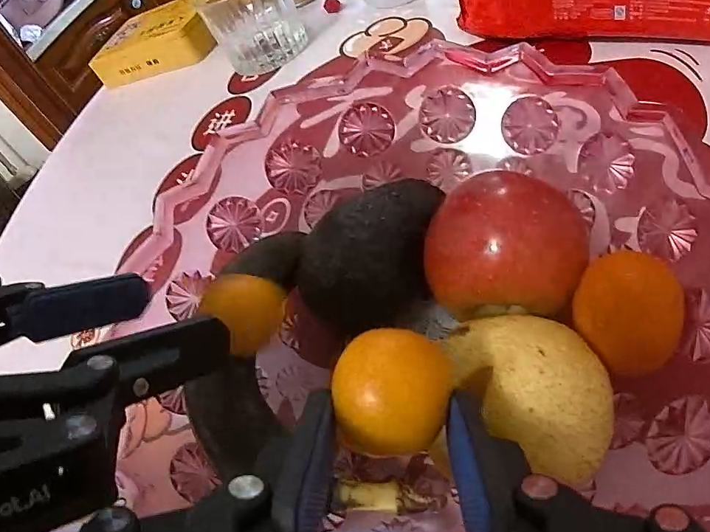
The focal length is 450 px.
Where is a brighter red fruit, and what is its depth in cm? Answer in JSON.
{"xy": [505, 243], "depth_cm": 15.6}
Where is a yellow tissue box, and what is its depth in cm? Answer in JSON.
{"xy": [168, 37], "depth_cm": 38.5}
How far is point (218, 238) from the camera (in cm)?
21.3
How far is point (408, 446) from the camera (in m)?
0.107
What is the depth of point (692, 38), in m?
0.258
